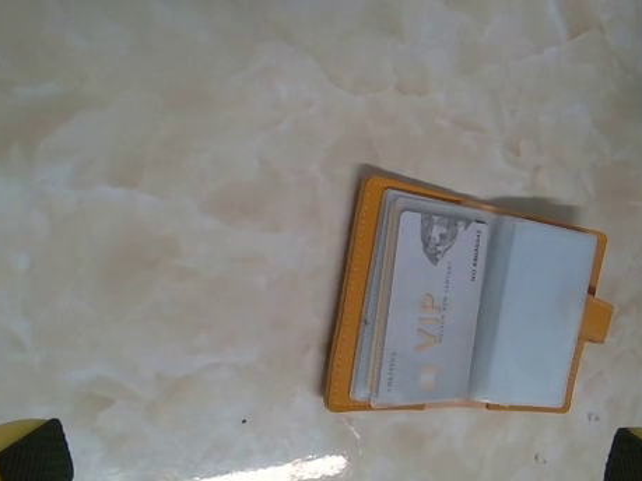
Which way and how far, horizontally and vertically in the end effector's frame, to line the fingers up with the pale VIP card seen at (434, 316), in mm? right by 45 millimetres, down by 68 millimetres
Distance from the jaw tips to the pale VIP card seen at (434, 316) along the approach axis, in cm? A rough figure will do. 15 centimetres
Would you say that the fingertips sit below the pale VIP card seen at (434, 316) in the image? yes
